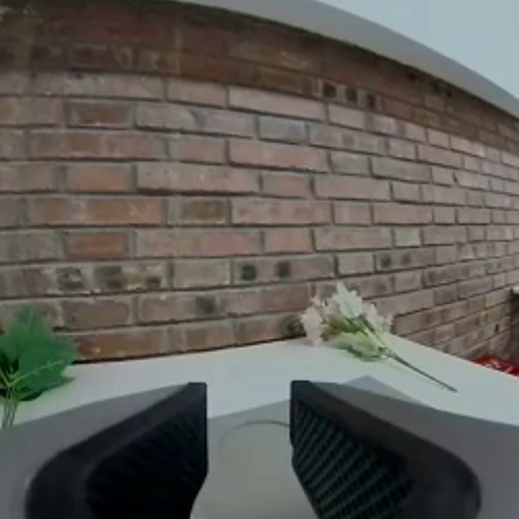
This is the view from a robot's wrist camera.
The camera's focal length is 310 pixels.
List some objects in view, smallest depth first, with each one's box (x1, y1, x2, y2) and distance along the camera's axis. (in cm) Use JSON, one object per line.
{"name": "green leaf", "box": [27, 366, 70, 399], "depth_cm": 36.1}
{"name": "white flower", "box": [329, 283, 366, 320], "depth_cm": 56.6}
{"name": "white flower", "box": [300, 306, 325, 345], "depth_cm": 57.2}

